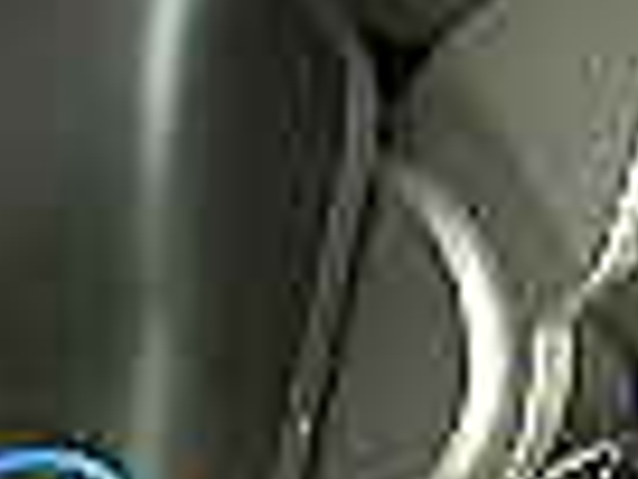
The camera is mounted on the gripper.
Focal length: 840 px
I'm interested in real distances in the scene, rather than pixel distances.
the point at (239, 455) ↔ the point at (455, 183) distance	10.3 centimeters
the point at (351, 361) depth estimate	24.2 centimeters
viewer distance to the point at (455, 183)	22.0 centimeters
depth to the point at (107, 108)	22.1 centimeters
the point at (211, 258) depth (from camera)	23.7 centimeters
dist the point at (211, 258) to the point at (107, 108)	4.8 centimeters
